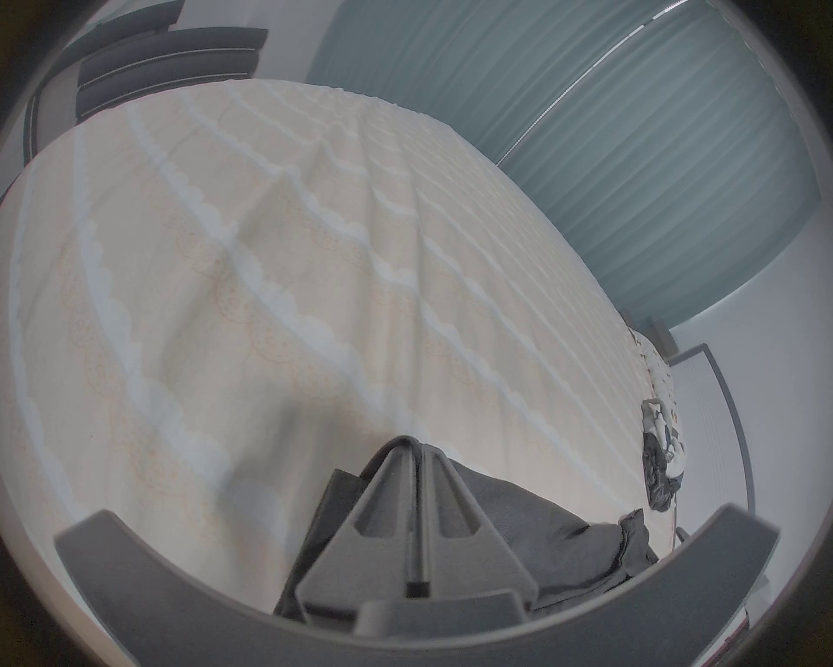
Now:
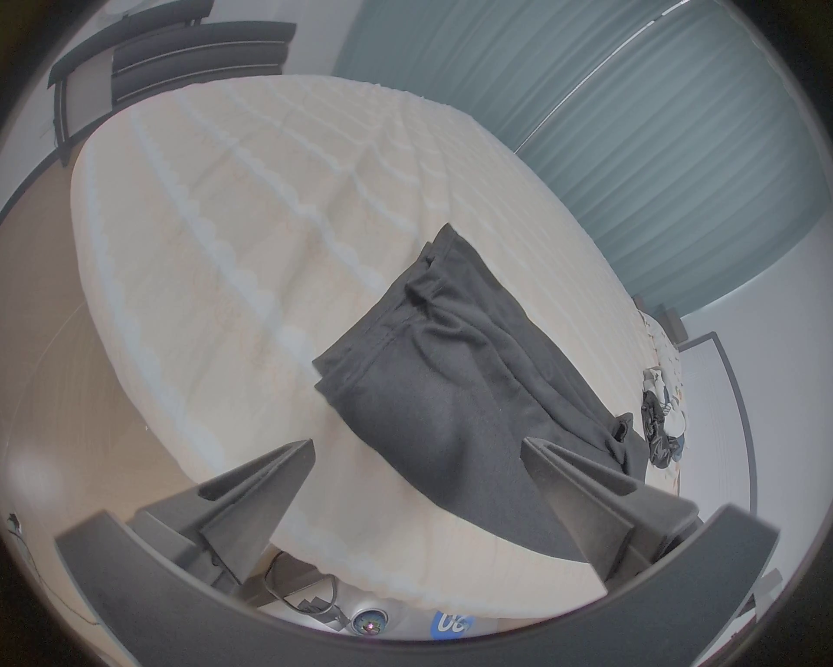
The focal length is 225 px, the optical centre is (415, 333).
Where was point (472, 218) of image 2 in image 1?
[455, 283]
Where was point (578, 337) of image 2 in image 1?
[588, 422]
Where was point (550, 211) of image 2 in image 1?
[542, 235]
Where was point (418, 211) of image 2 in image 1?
[357, 302]
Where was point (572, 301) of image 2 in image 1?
[580, 367]
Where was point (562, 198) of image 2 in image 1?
[546, 212]
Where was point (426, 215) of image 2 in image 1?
[374, 304]
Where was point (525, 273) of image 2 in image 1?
[530, 359]
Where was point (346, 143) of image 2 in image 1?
[252, 175]
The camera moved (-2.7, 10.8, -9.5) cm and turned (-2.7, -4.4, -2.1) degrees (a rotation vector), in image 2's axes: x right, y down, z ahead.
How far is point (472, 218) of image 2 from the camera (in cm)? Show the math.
In image 1: (455, 283)
Lens distortion: too large to triangulate
Estimated depth ≈ 28.9 cm
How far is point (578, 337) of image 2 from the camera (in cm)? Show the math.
In image 1: (588, 422)
Lens distortion: too large to triangulate
Estimated depth ≈ 32.0 cm
